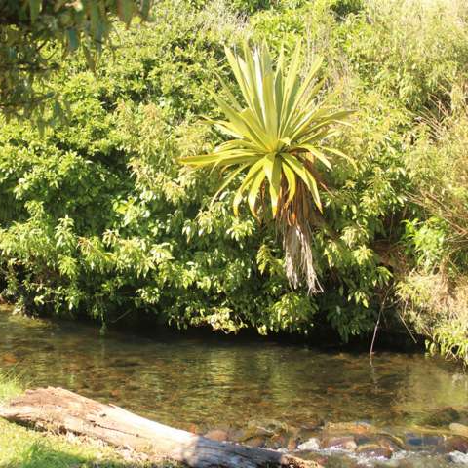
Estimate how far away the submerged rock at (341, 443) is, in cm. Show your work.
Opposite edges: (322, 441), (357, 444)
True size ≈ 38.0 cm
Apparent size = √((357 - 322)² + (444 - 441)²) = 35 px
Focal length ≈ 730 px
Distance = focal length · true size / apparent size = 730 · 38.0 / 35 = 792.6 cm
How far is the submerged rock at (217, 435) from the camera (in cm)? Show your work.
Opposite edges: (205, 433), (228, 438)
True size ≈ 25.6 cm
Apparent size = √((228 - 205)² + (438 - 433)²) = 24 px
Distance = focal length · true size / apparent size = 730 · 25.6 / 24 = 778.7 cm
